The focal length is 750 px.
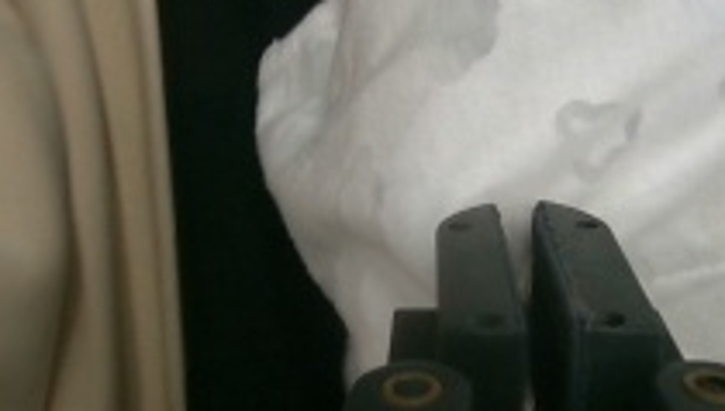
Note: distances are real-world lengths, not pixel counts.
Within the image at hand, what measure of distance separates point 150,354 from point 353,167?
109 millimetres

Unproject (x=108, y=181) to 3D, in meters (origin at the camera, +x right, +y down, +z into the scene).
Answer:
(-0.066, -0.006, 0.207)

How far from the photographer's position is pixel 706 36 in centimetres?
11.9

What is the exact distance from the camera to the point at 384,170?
4.38 inches

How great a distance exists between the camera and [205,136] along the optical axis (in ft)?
0.722

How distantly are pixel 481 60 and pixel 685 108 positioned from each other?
3.3 cm

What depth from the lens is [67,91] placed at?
0.208 meters

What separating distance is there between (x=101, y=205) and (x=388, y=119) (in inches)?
4.27

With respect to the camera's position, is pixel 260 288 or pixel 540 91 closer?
pixel 540 91

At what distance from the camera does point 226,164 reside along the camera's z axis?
0.710 feet

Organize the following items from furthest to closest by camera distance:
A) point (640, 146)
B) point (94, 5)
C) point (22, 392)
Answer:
1. point (94, 5)
2. point (22, 392)
3. point (640, 146)

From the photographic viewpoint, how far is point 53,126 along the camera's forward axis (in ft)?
0.643

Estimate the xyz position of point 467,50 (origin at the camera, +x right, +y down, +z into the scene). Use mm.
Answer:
(17, -25, 122)

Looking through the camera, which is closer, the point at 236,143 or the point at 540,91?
the point at 540,91

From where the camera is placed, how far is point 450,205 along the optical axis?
108mm

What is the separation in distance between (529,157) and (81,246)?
123 mm

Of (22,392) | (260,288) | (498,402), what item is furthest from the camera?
(260,288)

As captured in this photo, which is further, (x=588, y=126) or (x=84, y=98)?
(x=84, y=98)

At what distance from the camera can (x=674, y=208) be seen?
104 mm

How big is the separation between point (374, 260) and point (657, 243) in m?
0.044

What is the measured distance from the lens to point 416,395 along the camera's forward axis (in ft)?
0.232

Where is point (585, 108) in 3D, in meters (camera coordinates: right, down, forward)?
(0.035, -0.015, 0.115)

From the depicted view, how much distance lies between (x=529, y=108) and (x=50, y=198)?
0.380ft
